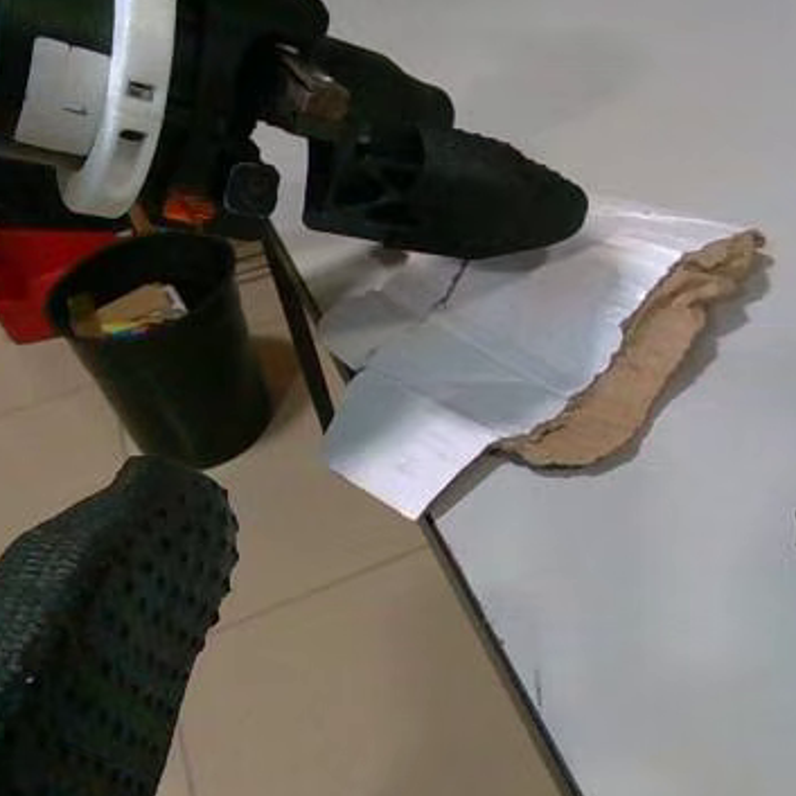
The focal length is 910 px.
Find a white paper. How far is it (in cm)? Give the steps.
Pixel: (465, 350)
Opposite edges: (326, 448), (654, 209)
Span in pixels = √((654 − 326)² + (448 − 209)²) = 406 px
True span ≈ 11.2 cm
Distance = focal length × true span / span in pixels = 910 × 11.2 / 406 = 25.1 cm
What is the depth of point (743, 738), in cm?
15.3
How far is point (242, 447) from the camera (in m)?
1.124
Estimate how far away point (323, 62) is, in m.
0.201
